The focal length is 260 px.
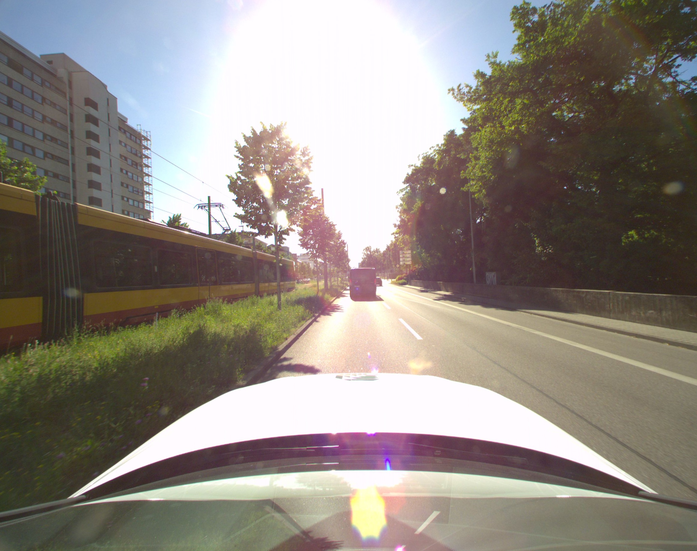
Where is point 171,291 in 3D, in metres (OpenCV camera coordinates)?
(-6.24, 0.59, 8.96)

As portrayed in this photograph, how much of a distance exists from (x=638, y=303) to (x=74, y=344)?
13.7 m

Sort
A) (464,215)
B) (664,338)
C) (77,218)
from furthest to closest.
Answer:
(464,215) > (77,218) > (664,338)

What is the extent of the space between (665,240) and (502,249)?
237 inches

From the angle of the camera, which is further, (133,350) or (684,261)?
(684,261)

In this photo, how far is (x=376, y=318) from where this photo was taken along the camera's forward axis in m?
9.43

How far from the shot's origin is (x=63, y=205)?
18.9 feet

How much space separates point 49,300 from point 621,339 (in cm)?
1229

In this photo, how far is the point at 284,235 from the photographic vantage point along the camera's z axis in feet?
35.0

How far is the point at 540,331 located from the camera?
6795mm

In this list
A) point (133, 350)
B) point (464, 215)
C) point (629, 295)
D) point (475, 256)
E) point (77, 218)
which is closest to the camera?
point (133, 350)

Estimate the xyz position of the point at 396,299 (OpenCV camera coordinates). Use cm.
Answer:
(285, 164, 1721)

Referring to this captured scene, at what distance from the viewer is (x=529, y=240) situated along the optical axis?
40.8 feet

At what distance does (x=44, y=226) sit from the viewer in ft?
17.7

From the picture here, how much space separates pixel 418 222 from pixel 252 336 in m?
20.9

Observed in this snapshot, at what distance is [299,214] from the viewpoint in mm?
10027

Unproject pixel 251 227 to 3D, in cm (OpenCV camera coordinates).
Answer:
(-380, -170, 975)

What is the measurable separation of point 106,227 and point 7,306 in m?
2.62

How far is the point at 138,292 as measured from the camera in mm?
7524

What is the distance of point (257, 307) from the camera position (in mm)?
10903

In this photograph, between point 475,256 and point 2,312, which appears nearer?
point 2,312

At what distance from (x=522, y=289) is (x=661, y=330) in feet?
18.8
